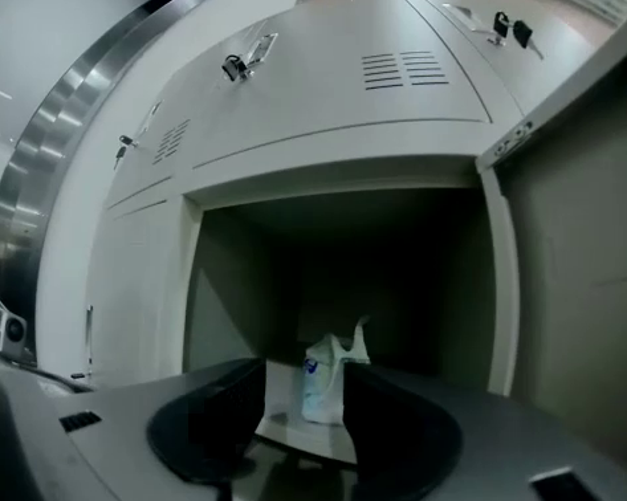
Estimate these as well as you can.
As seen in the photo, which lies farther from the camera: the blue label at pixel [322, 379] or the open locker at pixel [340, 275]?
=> the open locker
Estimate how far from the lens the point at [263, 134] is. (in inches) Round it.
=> 6 in
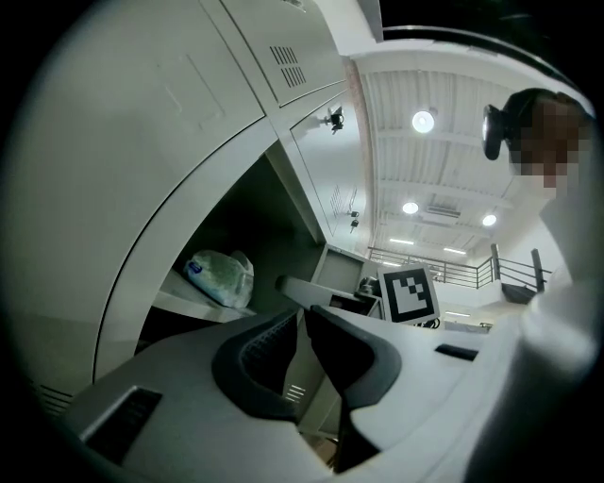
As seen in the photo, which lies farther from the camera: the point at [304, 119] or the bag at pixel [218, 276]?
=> the bag at pixel [218, 276]
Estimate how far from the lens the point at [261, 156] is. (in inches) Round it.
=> 7 in
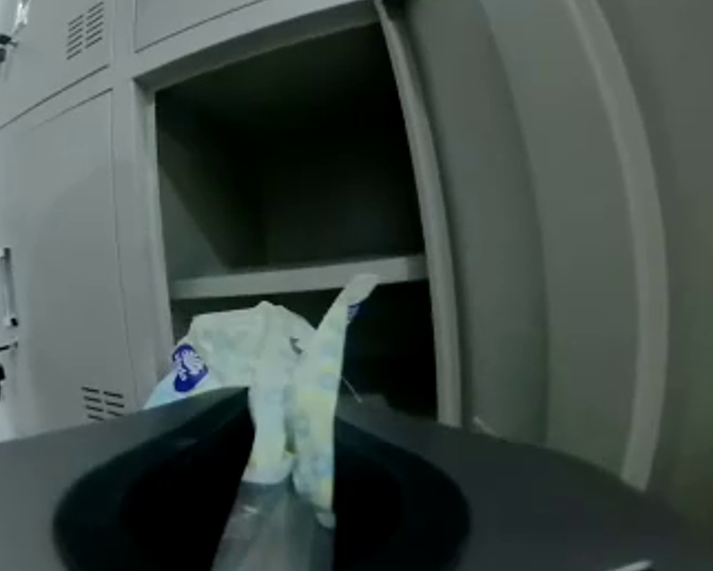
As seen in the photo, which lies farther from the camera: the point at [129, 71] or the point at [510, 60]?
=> the point at [129, 71]
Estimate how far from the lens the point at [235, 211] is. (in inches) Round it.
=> 21 in
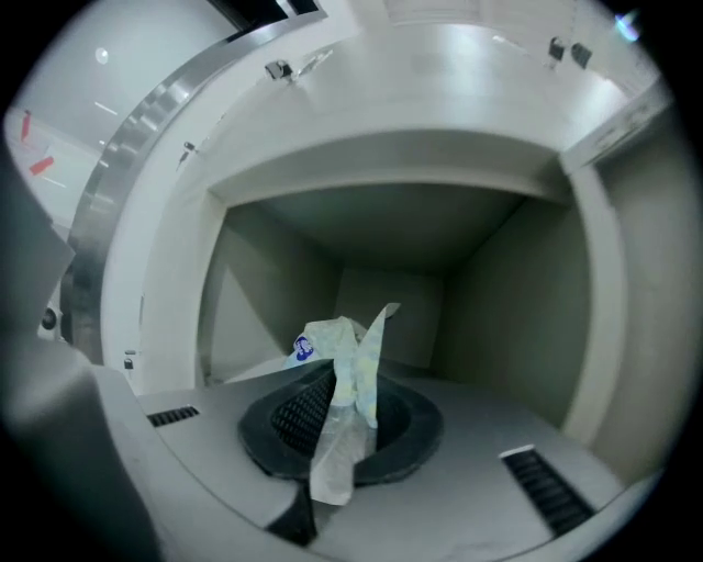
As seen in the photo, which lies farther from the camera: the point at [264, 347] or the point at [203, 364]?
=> the point at [264, 347]
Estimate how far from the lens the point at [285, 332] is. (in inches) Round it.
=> 12 in
